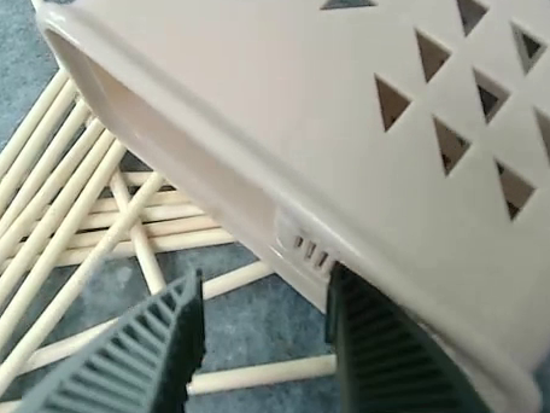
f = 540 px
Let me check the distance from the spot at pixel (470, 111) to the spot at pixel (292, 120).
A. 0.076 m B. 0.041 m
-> B
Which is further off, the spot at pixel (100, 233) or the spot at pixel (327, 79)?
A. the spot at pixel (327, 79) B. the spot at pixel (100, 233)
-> B
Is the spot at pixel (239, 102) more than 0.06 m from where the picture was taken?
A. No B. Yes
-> B
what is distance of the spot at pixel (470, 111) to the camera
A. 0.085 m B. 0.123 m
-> B
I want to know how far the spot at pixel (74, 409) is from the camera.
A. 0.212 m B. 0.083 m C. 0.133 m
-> B
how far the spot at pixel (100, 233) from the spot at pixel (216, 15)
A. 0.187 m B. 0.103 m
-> B
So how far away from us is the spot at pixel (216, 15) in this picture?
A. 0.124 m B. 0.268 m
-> A
